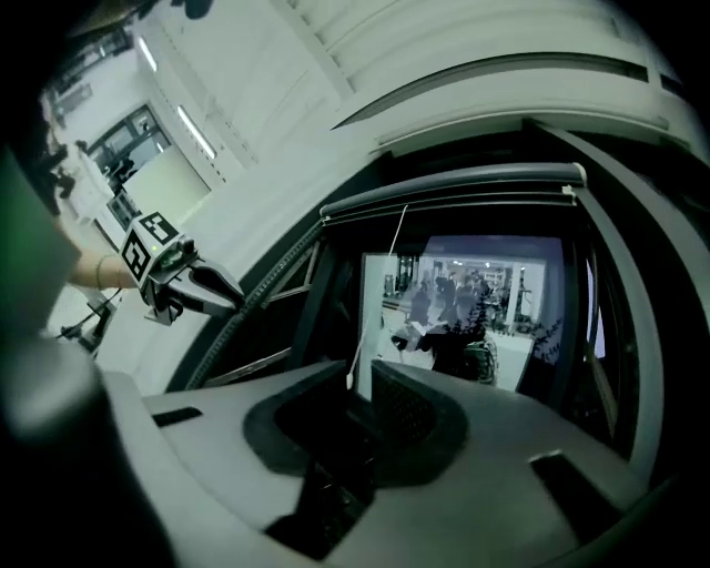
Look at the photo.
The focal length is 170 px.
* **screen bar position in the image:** (455, 189)
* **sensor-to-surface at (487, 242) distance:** 12.7 inches
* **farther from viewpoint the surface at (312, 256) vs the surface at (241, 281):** the surface at (312, 256)
